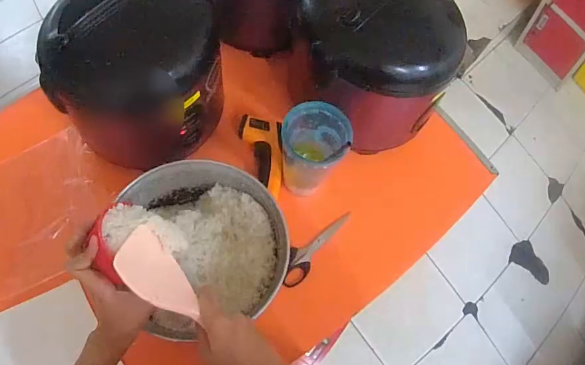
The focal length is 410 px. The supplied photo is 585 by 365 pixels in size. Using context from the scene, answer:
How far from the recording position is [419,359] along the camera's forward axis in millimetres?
1382

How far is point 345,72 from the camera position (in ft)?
1.81

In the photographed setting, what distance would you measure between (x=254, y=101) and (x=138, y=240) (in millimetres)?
402

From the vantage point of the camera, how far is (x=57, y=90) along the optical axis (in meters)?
0.46

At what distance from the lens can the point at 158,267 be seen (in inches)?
15.16

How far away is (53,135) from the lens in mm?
672

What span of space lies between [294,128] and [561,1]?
2.00 m

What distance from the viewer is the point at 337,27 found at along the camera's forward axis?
1.762ft

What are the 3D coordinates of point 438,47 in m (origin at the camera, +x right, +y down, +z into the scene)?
(0.225, -0.190, 0.559)

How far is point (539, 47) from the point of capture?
185.9 centimetres

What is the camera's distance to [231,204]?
1.848 feet

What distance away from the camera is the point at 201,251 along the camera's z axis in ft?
1.81

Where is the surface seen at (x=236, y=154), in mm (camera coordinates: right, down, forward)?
(-93, -46, 677)

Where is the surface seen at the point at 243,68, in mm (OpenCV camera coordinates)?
(-92, -219, 765)
